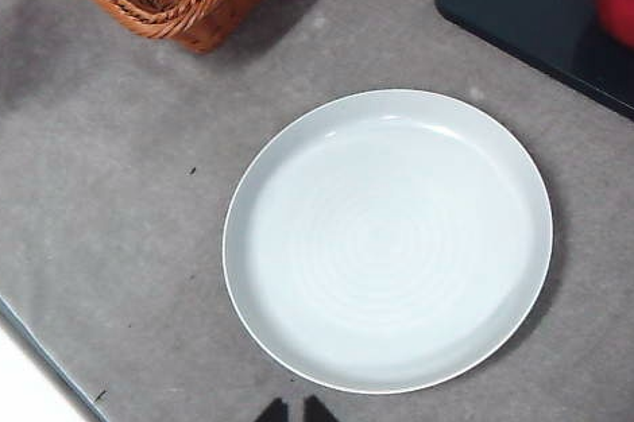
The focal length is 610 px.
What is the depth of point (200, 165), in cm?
41.6
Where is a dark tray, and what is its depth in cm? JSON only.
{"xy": [526, 0], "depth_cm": 38.7}
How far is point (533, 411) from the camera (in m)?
0.31
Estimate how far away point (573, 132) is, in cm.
35.4
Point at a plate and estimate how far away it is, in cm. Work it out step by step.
Position in the image: (387, 233)
Edges: (223, 242), (551, 242)
Apparent size = 551 - 223 = 328 px
Physical size ≈ 18.5 cm
Depth = focal length · physical size / apparent size = 610 · 18.5 / 328 = 34.4 cm
